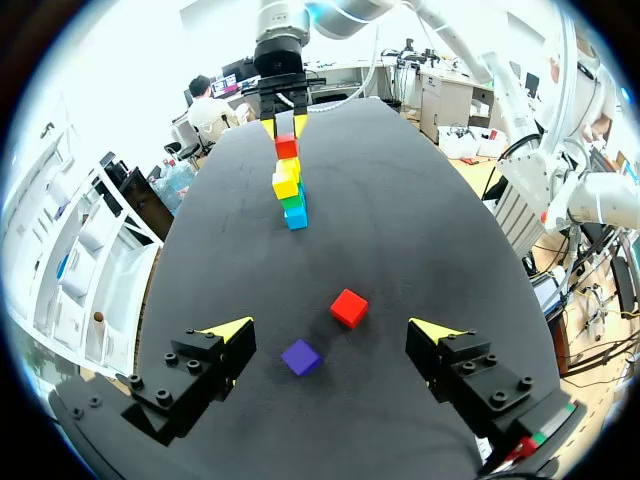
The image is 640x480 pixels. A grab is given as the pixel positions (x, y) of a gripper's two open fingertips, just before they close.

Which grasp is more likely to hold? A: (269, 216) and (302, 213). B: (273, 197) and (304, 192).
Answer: B

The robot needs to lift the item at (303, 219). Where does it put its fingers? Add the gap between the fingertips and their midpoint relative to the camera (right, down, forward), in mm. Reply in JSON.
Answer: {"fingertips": [[265, 195], [313, 182]], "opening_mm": 78, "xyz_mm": [-62, -86, 312]}

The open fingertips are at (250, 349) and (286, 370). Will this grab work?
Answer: No

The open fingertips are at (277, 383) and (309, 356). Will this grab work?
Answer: No

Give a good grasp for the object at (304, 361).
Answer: [[290, 343], [321, 375]]

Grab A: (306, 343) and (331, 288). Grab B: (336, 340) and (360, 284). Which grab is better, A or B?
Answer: B

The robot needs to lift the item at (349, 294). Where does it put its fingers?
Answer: [[332, 300], [369, 323]]

